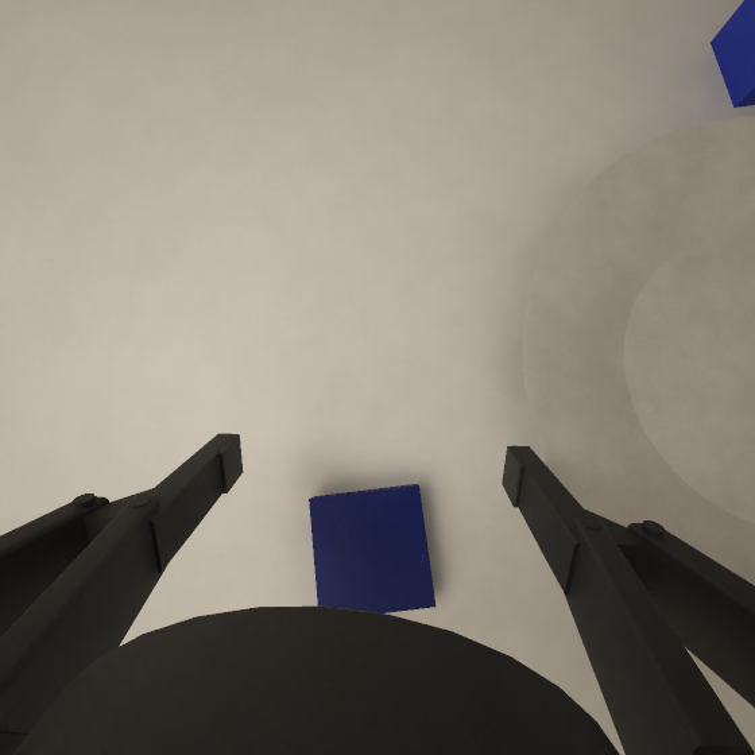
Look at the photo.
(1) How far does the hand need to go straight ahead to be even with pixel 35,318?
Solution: 2.5 inches
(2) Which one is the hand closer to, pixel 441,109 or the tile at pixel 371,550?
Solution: The tile at pixel 371,550
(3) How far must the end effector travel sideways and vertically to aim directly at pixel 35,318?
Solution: 7.3 inches to the left / 1.8 inches up
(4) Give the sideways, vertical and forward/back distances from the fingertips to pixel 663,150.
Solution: 5.7 inches to the right / 5.1 inches up / 3.5 inches forward
